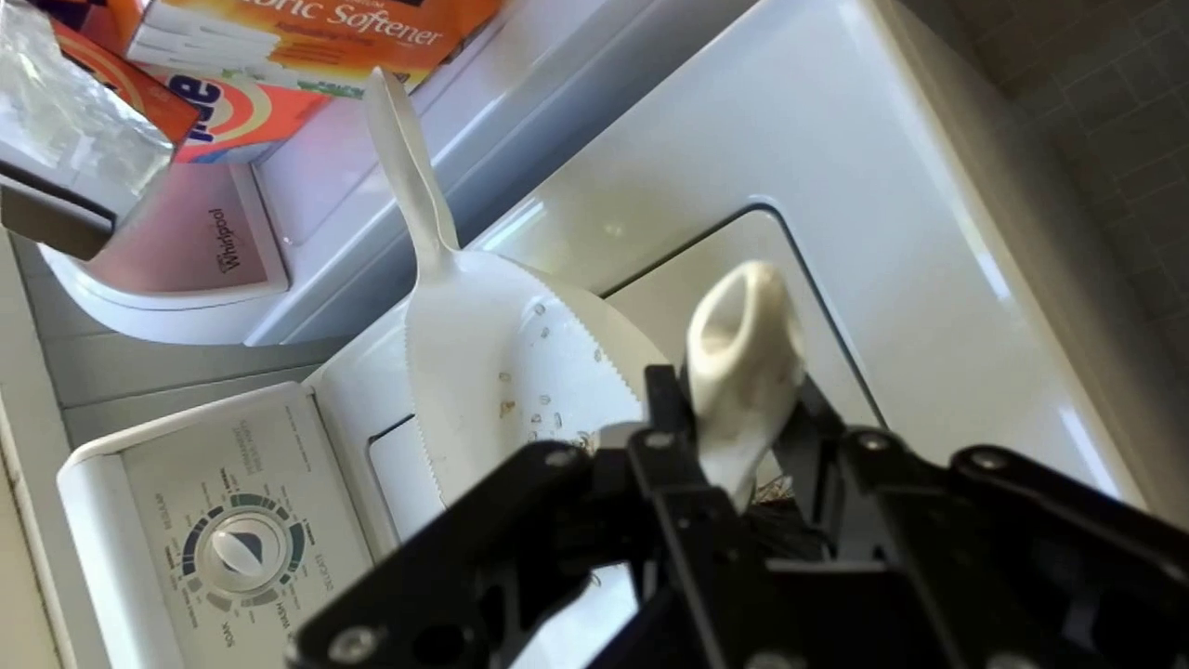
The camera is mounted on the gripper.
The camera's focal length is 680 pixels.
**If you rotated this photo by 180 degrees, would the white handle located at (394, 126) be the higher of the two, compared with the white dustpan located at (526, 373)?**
No.

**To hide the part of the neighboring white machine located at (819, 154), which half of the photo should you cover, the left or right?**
Right.

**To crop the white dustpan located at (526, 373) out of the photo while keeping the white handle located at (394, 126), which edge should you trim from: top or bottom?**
Bottom.

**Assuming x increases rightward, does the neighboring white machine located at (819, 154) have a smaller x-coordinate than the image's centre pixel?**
No.

